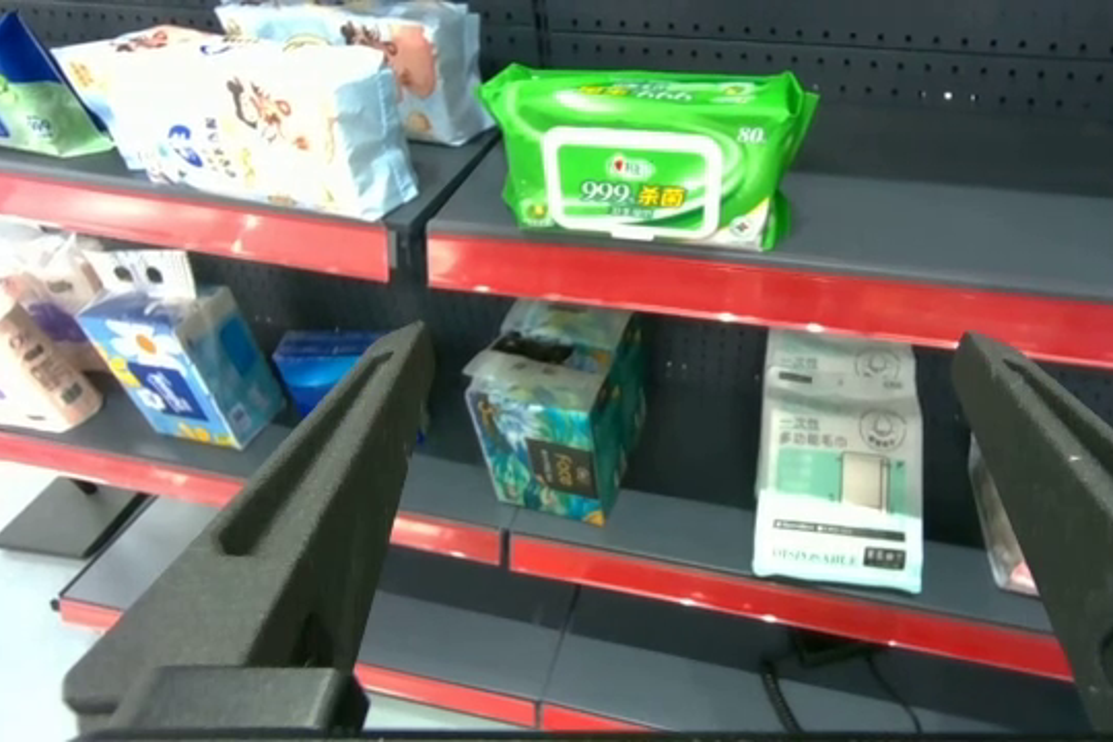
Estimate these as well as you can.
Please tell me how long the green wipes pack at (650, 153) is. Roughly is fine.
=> Approximately 178 millimeters.
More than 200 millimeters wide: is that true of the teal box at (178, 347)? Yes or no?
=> No.
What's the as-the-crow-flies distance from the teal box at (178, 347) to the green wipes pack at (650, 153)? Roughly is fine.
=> Approximately 578 millimeters.
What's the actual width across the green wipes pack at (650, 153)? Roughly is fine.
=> Approximately 105 millimeters.
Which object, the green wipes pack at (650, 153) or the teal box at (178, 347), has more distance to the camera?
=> The teal box.
